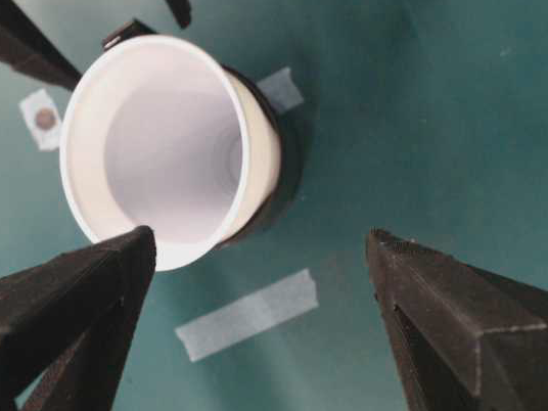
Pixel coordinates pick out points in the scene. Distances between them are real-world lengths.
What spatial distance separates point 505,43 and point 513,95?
2.2 centimetres

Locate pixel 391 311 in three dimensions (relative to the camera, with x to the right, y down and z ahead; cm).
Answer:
(2.4, 2.2, 13.8)

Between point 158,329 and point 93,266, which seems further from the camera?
point 158,329

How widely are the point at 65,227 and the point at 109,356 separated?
207 millimetres

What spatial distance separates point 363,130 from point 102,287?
19.7 cm

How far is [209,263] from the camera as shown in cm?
31.2

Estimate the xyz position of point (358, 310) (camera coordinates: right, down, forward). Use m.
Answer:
(0.038, 0.047, 0.298)

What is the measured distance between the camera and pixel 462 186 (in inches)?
11.36

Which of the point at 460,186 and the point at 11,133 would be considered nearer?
the point at 460,186

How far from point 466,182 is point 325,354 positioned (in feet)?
0.324

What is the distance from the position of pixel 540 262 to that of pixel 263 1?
0.167 meters

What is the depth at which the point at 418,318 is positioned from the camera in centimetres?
11.4

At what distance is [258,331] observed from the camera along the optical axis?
12.09 inches

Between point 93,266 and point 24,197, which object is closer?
point 93,266

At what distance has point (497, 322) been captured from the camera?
0.295 feet

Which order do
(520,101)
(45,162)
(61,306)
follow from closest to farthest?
(61,306)
(520,101)
(45,162)

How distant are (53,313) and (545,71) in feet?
0.807

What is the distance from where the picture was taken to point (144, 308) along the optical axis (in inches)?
12.56

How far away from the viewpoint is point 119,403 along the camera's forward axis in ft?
1.059

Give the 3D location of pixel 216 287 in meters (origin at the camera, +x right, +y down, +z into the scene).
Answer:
(-0.027, 0.039, 0.311)

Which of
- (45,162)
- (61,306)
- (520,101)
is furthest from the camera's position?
(45,162)

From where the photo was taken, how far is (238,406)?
1.015ft

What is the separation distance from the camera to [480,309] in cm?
9.5
